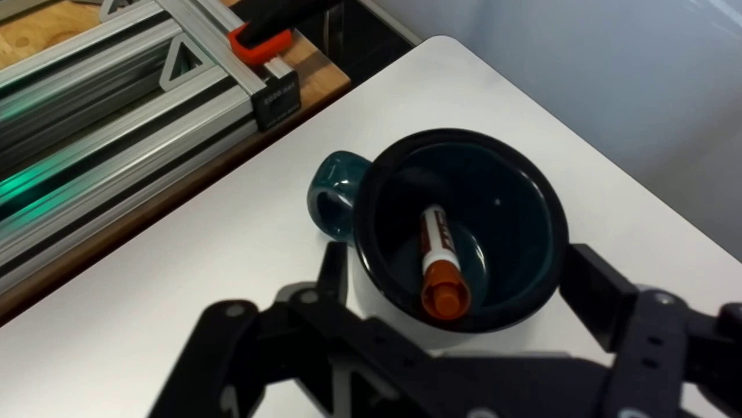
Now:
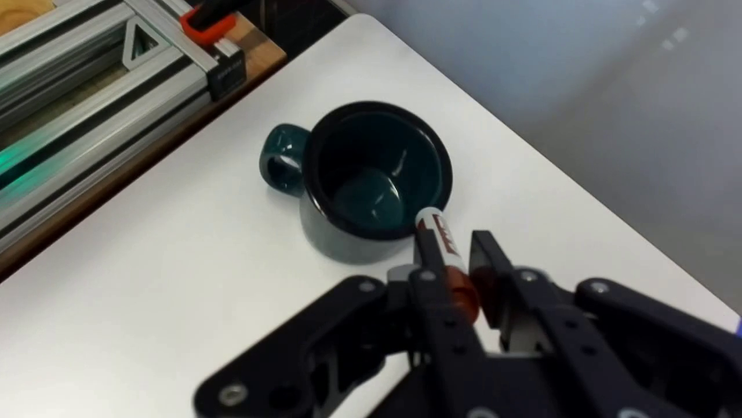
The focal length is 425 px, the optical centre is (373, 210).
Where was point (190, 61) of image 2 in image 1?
[234, 83]
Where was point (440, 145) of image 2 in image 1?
[551, 194]
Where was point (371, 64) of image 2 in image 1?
[452, 92]
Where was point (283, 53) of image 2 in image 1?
[346, 79]
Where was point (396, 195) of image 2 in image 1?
[482, 260]
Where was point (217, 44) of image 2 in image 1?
[267, 64]
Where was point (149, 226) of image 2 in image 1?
[168, 276]
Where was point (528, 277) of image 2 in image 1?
on the gripper
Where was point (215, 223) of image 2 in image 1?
[247, 277]
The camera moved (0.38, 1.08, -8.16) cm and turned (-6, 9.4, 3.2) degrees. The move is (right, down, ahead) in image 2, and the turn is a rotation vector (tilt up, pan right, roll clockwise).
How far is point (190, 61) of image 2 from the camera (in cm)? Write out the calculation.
In image 1: (234, 83)
Lens distortion: small
Corrected for the turn = (234, 83) rotated by (6, -9.4, -3.2) degrees = (135, 32)
Disparity in x = 135 - 190 = -55 px
Pixels from centre = 135 - 373 = -238 px
Depth = (focal length * move right - pixels from centre * move ahead) / disparity = (425 * 0.38 - (-238) * (-8.16)) / (-55) = (161.5 - 1942.08) / (-55) = -1780.58 / (-55) = 32.4 cm
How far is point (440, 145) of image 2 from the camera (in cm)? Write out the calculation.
In image 1: (551, 194)
Lens distortion: small
Corrected for the turn = (551, 194) rotated by (6, -9.4, -3.2) degrees = (473, 143)
Disparity in x = 473 - 440 = 33 px
Pixels from centre = 473 - 373 = 100 px
Depth = (focal length * move right - pixels from centre * move ahead) / disparity = (425 * 0.38 - 100 * (-8.16)) / 33 = (161.5 - (-816)) / 33 = 977.5 / 33 = 29.6 cm
